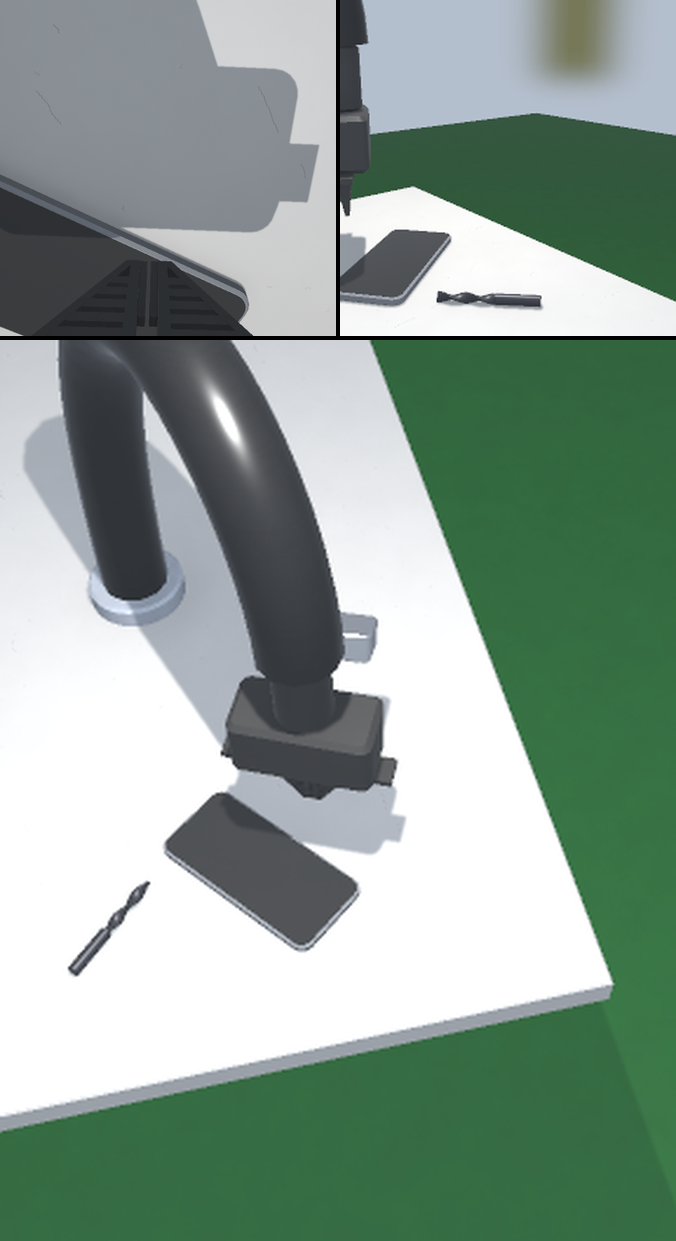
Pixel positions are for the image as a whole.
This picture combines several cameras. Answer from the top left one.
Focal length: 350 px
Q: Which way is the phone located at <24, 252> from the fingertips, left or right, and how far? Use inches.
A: The left/right gap between the gripper fingers and the phone located at <24, 252> measures 2.3 in to the left.
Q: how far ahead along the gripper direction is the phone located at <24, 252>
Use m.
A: The remaining forward travel before the fingers are even with the phone located at <24, 252> is 0.041 m.
